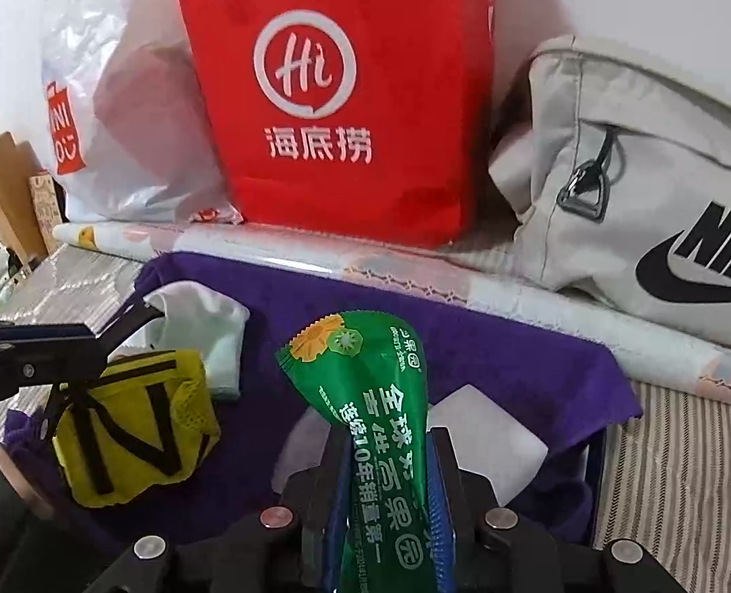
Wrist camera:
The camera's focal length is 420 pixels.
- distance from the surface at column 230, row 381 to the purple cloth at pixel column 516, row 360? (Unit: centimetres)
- About 17.2 cm
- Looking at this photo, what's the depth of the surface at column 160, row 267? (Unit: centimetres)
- About 30.4 cm
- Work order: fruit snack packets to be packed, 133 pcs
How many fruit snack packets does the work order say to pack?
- 133 pcs
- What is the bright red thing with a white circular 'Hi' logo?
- A Haidilao carrier bag
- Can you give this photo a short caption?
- Gripper holding a packet over cloth
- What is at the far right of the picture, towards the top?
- It is a pale grey Nike bag.
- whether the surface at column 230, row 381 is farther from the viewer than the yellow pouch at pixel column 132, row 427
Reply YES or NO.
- YES
